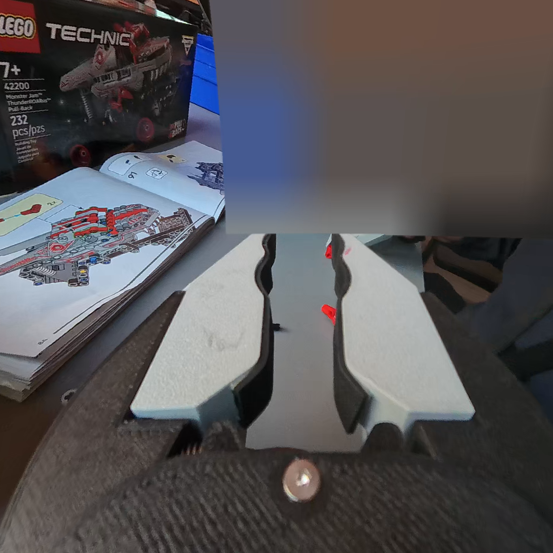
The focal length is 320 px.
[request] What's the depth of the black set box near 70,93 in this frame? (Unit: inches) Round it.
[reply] 11 in.
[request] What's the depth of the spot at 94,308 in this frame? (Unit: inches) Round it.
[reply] 7 in.
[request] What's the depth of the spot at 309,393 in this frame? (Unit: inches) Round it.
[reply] 8 in.
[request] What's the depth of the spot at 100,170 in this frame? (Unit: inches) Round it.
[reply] 13 in.
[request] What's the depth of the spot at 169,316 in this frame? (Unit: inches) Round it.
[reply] 4 in.
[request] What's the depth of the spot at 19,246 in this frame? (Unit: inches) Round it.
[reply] 9 in.
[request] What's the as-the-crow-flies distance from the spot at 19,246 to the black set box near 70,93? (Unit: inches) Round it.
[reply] 6 in.
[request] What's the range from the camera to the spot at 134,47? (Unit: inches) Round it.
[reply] 12 in.
